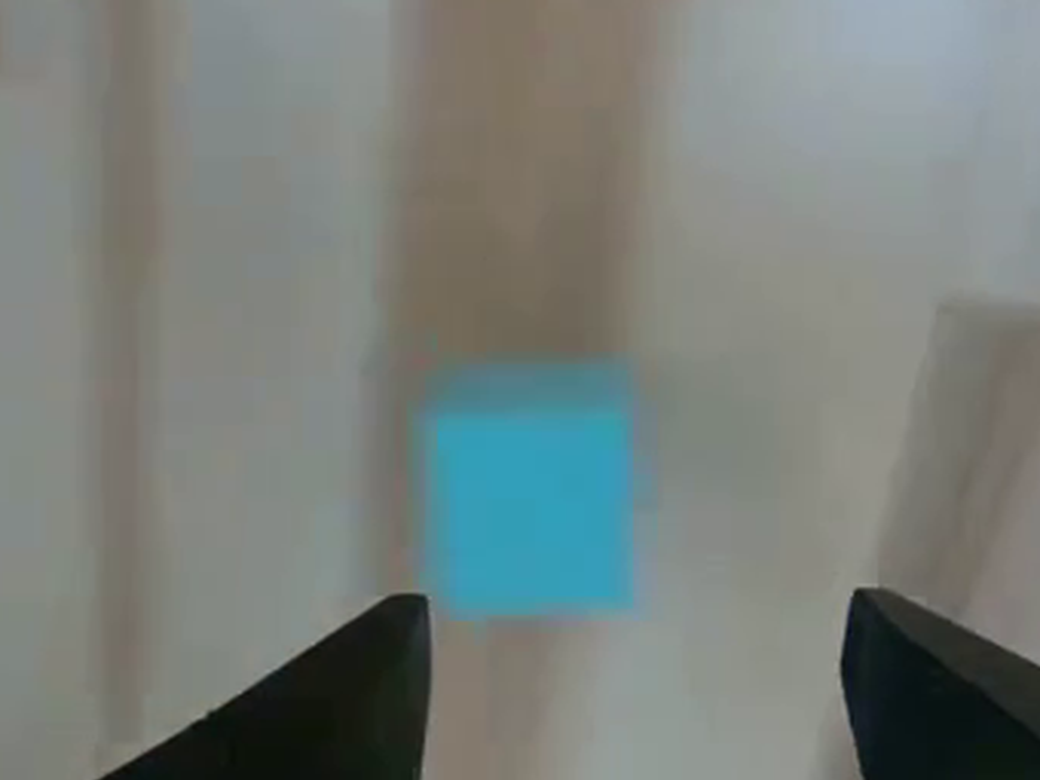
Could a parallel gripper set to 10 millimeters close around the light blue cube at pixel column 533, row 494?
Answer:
no
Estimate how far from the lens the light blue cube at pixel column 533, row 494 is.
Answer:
Around 14.0 centimeters.
